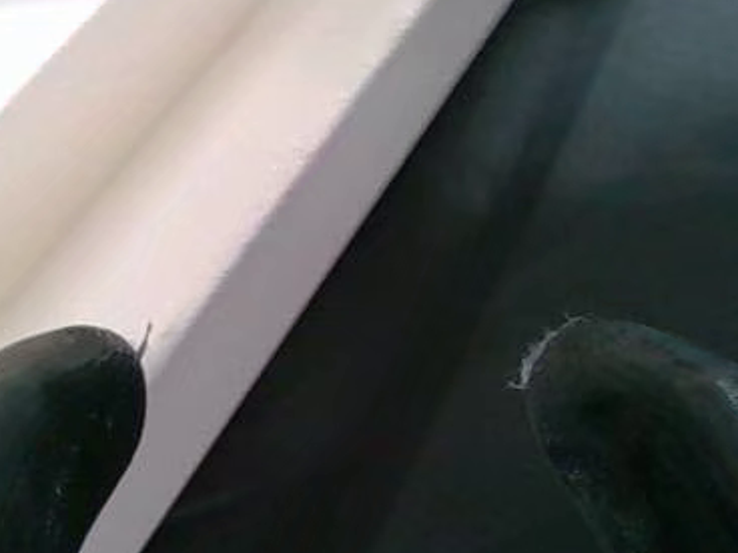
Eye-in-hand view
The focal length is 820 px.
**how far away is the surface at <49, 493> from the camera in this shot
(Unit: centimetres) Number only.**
6.9

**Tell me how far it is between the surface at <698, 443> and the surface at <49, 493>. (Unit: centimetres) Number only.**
5.7

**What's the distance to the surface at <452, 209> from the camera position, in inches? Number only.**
7.3

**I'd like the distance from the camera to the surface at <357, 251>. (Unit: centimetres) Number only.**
18.1

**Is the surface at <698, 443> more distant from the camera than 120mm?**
no

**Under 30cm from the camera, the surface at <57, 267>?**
yes

